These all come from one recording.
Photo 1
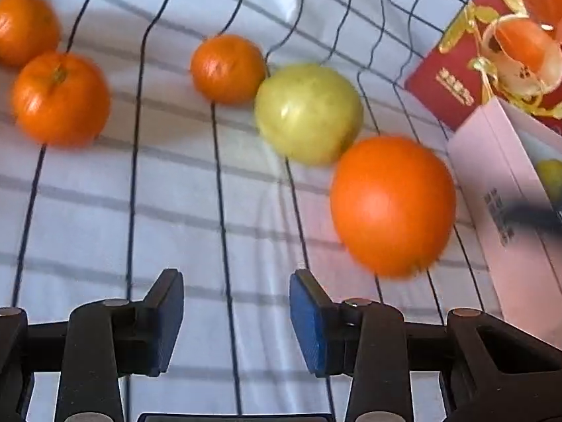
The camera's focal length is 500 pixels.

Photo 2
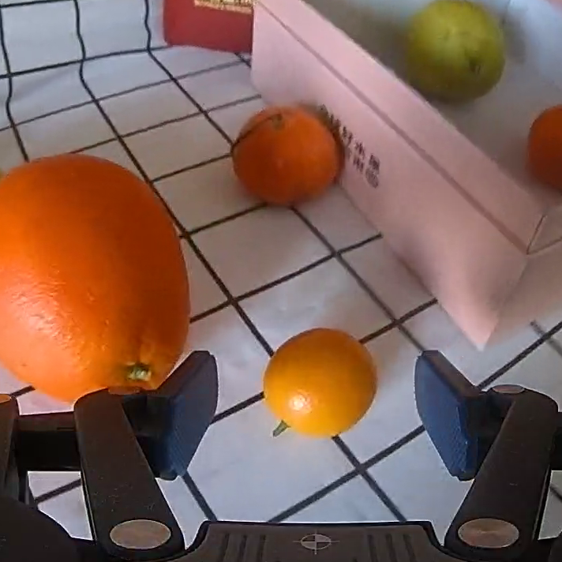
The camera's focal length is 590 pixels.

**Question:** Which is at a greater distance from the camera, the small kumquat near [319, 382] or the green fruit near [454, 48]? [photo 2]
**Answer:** The green fruit.

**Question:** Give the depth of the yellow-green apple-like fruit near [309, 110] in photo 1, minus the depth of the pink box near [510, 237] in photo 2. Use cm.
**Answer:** 8.3 centimetres.

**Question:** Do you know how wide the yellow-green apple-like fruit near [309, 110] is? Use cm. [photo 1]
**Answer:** About 6.0 centimetres.

